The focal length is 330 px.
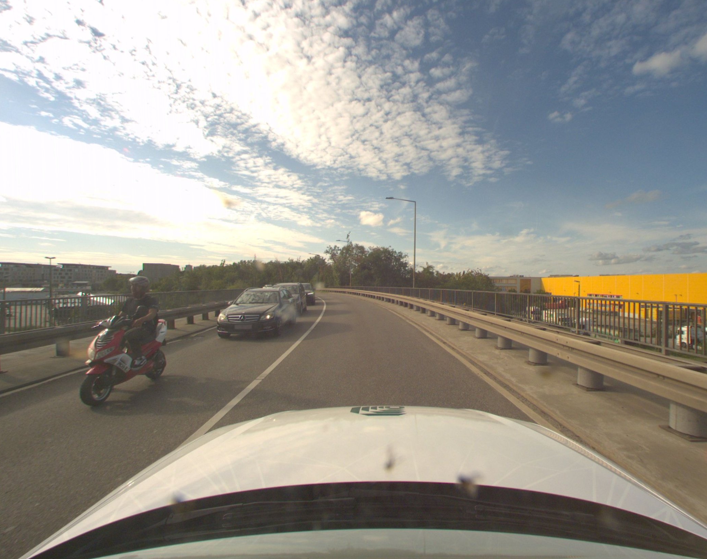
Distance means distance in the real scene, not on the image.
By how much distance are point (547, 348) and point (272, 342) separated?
21.8 feet

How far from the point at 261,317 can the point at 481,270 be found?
201 ft

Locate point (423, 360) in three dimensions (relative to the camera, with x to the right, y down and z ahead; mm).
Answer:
(1391, 1560, 6405)

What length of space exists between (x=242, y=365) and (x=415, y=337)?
4496mm

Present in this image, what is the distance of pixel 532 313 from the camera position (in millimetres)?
10620

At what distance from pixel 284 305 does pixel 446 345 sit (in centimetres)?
554

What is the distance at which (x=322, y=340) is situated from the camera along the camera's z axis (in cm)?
898

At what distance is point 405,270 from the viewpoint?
5787cm

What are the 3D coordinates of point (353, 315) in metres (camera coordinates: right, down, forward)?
(0.02, 1.66, 15.29)

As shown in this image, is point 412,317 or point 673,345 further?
point 412,317

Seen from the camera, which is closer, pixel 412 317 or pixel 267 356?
pixel 267 356

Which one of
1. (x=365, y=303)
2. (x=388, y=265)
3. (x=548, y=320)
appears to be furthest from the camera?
(x=388, y=265)

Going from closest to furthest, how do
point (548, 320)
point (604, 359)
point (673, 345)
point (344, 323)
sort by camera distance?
point (604, 359), point (673, 345), point (548, 320), point (344, 323)

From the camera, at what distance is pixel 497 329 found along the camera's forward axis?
6.34 m

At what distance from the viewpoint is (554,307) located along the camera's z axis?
9450mm

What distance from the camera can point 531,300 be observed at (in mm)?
10671

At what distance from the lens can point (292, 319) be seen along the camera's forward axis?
13103 millimetres

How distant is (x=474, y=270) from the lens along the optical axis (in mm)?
66064

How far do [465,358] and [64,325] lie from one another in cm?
842

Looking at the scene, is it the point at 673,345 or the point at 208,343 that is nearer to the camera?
the point at 673,345

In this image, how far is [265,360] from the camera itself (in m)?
6.79

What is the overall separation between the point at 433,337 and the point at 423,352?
1.76m

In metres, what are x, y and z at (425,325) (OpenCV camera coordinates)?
(2.42, 1.51, 10.83)
